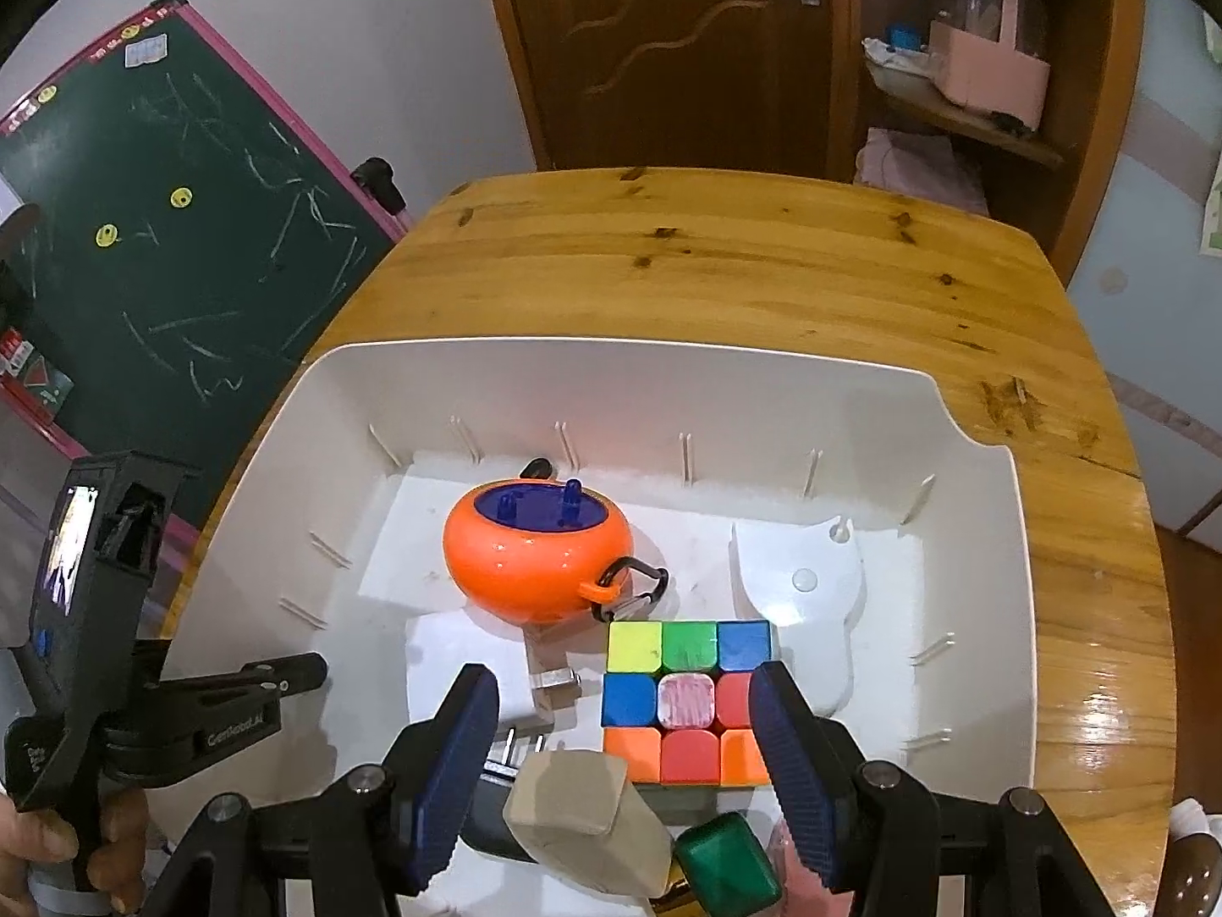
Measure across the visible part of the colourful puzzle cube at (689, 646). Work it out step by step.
Real span: about 1.8 cm
Edges: (662, 646), (717, 646)
Span in pixels = 717 - 662 = 55 px
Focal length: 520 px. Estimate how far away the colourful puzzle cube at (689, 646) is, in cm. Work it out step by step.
Distance = focal length * real span / span in pixels = 520 * 1.8 / 55 = 17.0 cm
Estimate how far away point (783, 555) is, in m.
0.21
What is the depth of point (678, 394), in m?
0.21
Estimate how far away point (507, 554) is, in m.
0.18
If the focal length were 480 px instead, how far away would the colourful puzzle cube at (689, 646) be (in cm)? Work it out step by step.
Distance = focal length * real span / span in pixels = 480 * 1.8 / 55 = 15.7 cm
